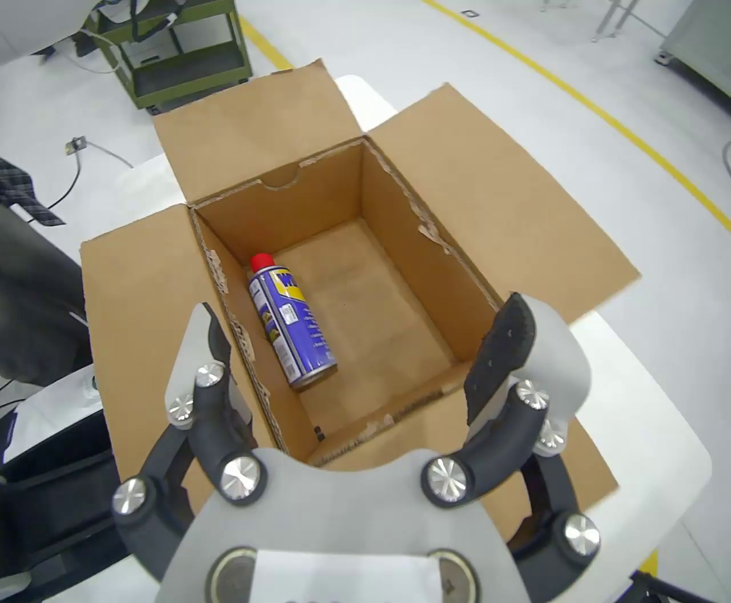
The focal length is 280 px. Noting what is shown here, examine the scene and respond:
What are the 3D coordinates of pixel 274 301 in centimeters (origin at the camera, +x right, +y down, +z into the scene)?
(-10.4, 1.1, 35.1)

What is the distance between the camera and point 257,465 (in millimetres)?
59

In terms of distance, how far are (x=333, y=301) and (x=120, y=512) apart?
1.182 feet

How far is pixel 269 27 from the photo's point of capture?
1.819 m

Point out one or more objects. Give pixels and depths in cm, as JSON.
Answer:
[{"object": "red cap", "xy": [262, 262], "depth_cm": 39.0}, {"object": "green cart", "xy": [173, 61], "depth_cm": 144.1}, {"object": "open cardboard box", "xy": [491, 189], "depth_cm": 27.8}]

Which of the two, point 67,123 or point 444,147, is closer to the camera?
point 444,147

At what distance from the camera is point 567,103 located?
5.290ft

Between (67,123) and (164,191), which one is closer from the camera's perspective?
(164,191)

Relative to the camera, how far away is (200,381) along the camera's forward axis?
84 millimetres

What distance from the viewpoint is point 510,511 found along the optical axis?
19.1cm

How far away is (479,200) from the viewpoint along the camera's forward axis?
0.912ft

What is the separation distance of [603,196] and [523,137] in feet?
1.754

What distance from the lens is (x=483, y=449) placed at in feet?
0.217

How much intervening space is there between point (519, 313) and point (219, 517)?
96 millimetres

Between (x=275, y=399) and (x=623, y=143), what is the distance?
7.679 feet

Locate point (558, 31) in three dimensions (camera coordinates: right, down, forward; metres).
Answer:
(1.700, -2.188, 1.983)

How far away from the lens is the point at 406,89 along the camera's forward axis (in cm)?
157.0
